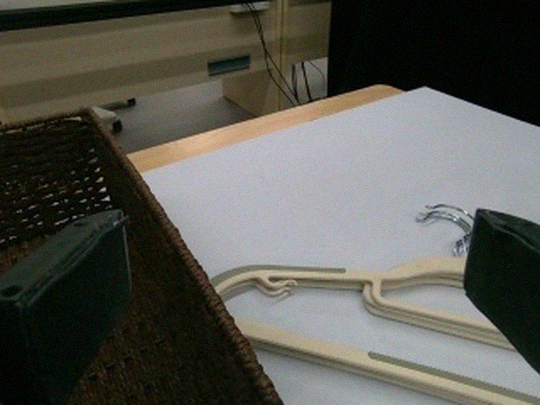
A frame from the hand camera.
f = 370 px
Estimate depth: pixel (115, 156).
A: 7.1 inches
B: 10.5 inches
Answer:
B: 10.5 inches
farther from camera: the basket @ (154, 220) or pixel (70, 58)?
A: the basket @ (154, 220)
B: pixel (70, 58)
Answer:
B: pixel (70, 58)
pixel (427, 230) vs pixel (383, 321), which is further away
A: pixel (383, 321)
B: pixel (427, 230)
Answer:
B: pixel (427, 230)
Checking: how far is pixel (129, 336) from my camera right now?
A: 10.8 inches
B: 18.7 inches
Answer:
A: 10.8 inches
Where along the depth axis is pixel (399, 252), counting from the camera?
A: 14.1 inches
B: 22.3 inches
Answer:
A: 14.1 inches
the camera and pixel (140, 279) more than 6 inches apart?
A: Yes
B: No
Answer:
A: Yes
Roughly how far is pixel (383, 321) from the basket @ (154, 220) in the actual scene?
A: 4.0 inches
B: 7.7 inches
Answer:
B: 7.7 inches
